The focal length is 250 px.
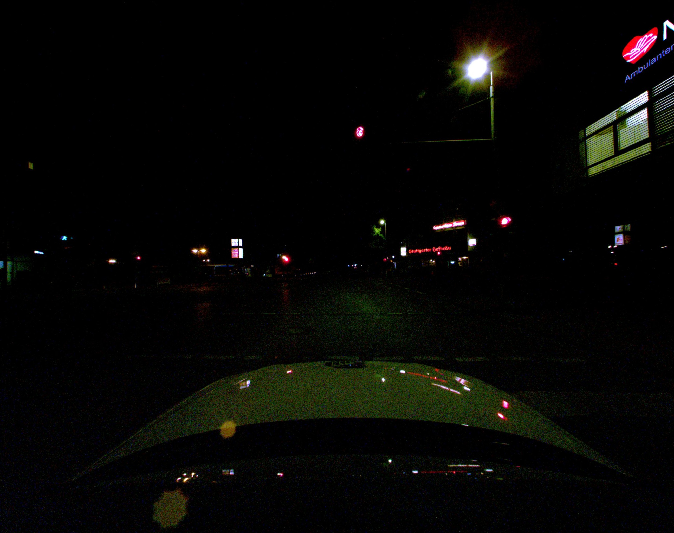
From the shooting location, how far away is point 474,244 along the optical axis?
32289 millimetres

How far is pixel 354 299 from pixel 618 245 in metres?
14.4

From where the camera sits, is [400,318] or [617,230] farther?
[617,230]

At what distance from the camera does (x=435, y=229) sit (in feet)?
119

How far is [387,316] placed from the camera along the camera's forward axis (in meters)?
7.71

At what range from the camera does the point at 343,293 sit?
1486 centimetres

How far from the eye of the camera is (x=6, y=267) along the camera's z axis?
12.1 metres

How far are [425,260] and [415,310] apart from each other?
36533mm

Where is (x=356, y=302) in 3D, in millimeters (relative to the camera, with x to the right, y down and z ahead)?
(639, 1584, 10901)

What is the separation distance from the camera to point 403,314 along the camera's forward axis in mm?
8071

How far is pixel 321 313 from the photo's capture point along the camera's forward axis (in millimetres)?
8284

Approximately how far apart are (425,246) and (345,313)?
3258cm

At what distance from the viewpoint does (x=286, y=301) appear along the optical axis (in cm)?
1151

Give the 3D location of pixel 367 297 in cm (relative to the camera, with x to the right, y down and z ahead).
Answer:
(127, 160, 1245)

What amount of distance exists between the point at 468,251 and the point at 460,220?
14.5ft

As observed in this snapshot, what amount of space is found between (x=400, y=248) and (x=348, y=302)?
3917 cm

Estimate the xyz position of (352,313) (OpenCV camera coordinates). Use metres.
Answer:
(0.35, 1.56, 8.18)

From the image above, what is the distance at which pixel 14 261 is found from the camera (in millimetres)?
12367

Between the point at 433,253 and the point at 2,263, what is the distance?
38.5m

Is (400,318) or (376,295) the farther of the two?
(376,295)
